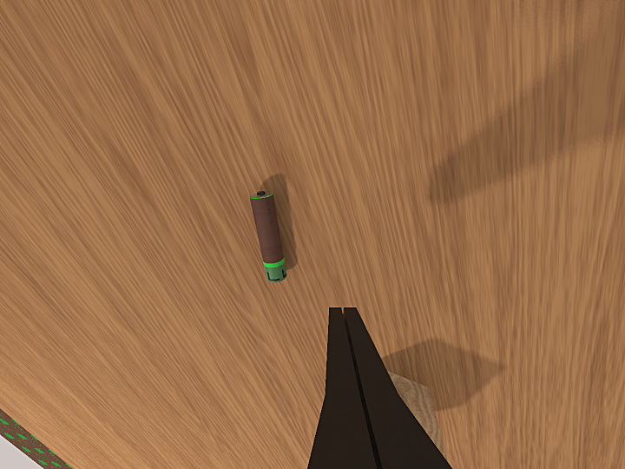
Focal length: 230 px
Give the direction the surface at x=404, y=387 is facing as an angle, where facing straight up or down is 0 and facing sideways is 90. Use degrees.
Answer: 90 degrees.
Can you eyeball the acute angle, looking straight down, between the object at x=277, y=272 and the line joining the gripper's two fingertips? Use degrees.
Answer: 84 degrees.
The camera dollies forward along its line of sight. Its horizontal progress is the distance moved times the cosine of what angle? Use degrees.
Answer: 63 degrees.
